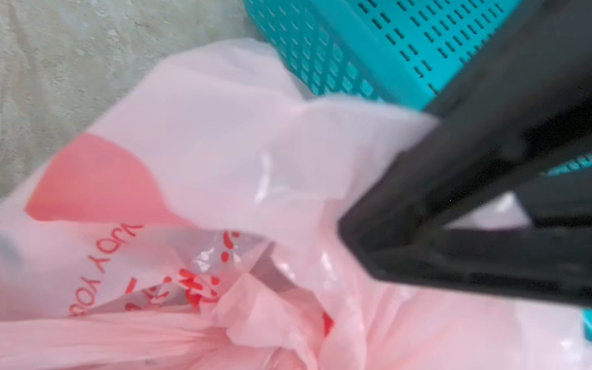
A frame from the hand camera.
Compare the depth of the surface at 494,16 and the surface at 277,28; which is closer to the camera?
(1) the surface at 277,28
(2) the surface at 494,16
1
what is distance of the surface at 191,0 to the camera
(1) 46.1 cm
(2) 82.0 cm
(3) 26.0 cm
3
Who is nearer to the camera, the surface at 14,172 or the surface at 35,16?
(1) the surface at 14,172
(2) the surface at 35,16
1
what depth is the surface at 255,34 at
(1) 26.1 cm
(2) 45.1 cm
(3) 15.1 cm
1
